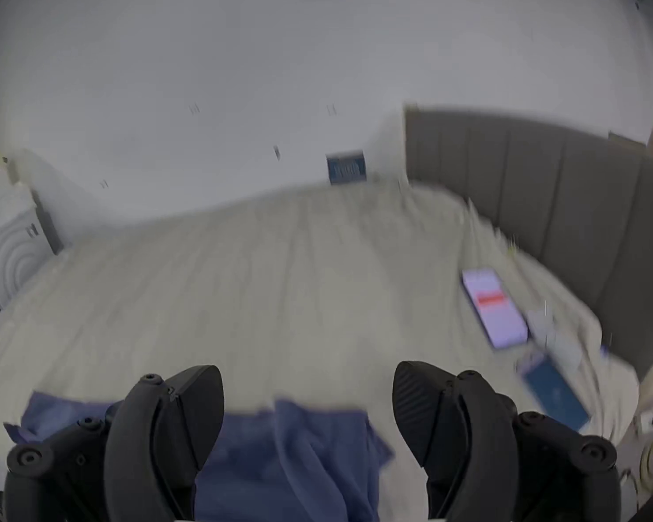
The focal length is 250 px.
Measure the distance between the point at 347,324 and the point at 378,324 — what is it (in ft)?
0.168

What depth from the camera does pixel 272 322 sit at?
1.384 ft

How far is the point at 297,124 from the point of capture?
3.267ft

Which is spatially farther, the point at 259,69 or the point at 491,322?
the point at 259,69

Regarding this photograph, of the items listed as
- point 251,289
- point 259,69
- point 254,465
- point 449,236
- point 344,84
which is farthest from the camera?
point 344,84

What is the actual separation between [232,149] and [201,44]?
533 mm

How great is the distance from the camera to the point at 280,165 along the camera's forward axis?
1081 mm

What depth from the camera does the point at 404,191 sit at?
846 millimetres

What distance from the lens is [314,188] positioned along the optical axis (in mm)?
1074

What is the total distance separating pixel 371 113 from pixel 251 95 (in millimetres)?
544

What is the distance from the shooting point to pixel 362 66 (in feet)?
2.912

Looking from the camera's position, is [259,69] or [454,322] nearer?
[454,322]

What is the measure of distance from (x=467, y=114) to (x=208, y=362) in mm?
836

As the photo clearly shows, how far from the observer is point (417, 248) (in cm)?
54.5

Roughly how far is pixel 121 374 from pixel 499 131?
92.3cm

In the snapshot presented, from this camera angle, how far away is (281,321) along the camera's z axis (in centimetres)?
42.4

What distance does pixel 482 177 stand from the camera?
54.6 cm

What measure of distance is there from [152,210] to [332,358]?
1224 mm

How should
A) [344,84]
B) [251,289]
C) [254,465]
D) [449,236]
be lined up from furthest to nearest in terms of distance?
[344,84] → [449,236] → [251,289] → [254,465]

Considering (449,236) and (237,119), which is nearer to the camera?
(449,236)

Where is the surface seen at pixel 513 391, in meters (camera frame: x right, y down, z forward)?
(0.255, 0.177, 0.249)

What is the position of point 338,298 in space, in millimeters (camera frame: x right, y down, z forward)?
(22, 69, 454)

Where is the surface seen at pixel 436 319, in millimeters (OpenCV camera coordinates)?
(179, 96, 379)
